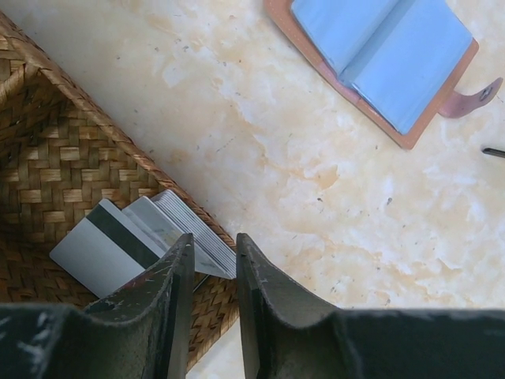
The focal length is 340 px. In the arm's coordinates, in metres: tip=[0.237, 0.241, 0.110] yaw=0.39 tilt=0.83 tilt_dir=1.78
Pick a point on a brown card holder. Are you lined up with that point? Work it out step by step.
Brown card holder: at (453, 104)
Spot straight below the gripper: (211, 234)
Error right in the image ≈ 0.205 m
Error up in the image ≈ 0.084 m
Image right, in the arm's axes = (cos(yaw), sin(yaw)) = (cos(0.39), sin(0.39)) = (0.925, 0.380)
Image up, in the arm's axes = (-sin(yaw), cos(yaw)) = (-0.380, 0.925)
Move = error right × image right + error up × image up = 0.205 × (0.925, 0.380) + 0.084 × (-0.380, 0.925) = (0.158, 0.156) m
Goal = tip + move = (0.237, 0.241) + (0.158, 0.156) = (0.395, 0.397) m
Distance to move = √(0.158² + 0.156²) = 0.222 m
Lined up (within 0.02 m)? 0.222 ≥ 0.02, so no
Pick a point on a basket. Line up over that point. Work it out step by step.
Basket: at (23, 150)
Spot straight below the gripper: (211, 234)
Error right in the image ≈ -0.109 m
Error up in the image ≈ 0.044 m
Image right, in the arm's axes = (cos(yaw), sin(yaw)) = (cos(0.39), sin(0.39)) = (0.925, 0.380)
Image up, in the arm's axes = (-sin(yaw), cos(yaw)) = (-0.380, 0.925)
Move = error right × image right + error up × image up = -0.109 × (0.925, 0.380) + 0.044 × (-0.380, 0.925) = (-0.118, -0.001) m
Goal = tip + move = (0.237, 0.241) + (-0.118, -0.001) = (0.119, 0.240) m
Distance to move = √((-0.118)² + (-0.001)²) = 0.118 m
Lined up before the move (within 0.02 m)? 0.118 ≥ 0.02, so no
